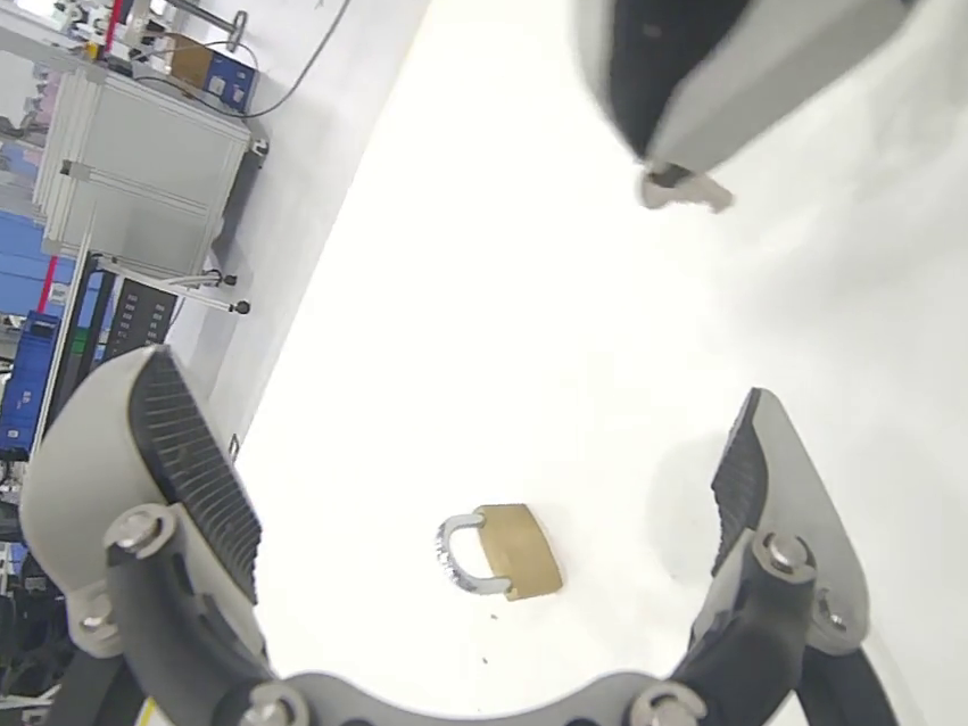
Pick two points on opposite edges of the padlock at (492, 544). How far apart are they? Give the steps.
Real span ≈ 4.5 cm
Opposite edges: (477, 506), (514, 600)
Apparent span = sqrt((514 - 477)^2 + (600 - 506)^2) = 101 px
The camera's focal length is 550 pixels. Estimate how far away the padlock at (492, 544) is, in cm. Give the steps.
Distance = focal length * real span / apparent span = 550 * 4.5 / 101 = 24.5 cm
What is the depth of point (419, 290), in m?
0.37
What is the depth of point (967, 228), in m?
0.17
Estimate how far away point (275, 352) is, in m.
2.33
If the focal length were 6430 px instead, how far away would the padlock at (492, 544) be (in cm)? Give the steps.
Distance = focal length * real span / apparent span = 6430 * 4.5 / 101 = 286.5 cm
